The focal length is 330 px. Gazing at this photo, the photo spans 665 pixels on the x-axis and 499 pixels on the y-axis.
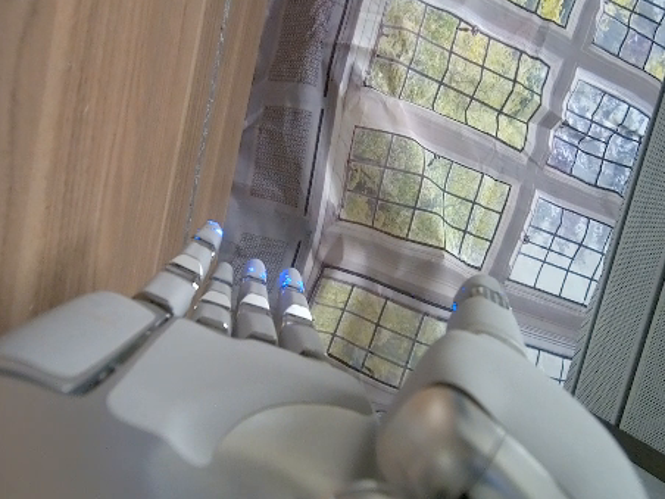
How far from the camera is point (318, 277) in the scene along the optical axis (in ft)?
2.175

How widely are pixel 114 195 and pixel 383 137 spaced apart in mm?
490

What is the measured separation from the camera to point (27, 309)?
0.146 meters

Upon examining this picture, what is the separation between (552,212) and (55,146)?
2.702ft

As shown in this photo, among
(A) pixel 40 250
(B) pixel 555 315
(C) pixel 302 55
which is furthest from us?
(B) pixel 555 315

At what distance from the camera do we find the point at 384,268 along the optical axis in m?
0.658

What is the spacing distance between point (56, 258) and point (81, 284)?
0.110 feet

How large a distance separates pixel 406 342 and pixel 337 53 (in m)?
0.505

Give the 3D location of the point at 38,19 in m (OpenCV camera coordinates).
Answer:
(-0.122, -0.089, 0.126)

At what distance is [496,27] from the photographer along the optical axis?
2.165ft

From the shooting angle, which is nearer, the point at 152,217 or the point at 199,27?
the point at 152,217

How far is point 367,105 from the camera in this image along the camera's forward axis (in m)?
0.608

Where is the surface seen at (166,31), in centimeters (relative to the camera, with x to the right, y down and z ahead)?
(-12.7, -15.4, 24.3)

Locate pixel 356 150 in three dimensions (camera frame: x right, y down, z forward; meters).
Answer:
(0.041, -0.169, 0.625)

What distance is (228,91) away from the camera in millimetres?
468

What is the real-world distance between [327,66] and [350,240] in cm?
29.9

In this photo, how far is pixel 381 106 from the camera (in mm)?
609

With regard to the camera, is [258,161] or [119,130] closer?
[119,130]

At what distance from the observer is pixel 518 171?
2.309ft

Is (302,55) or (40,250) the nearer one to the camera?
(40,250)

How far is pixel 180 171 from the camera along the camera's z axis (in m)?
0.328

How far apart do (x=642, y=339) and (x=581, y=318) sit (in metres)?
0.875

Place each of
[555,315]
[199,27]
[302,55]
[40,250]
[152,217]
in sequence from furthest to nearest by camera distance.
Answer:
[555,315] > [302,55] > [199,27] > [152,217] > [40,250]
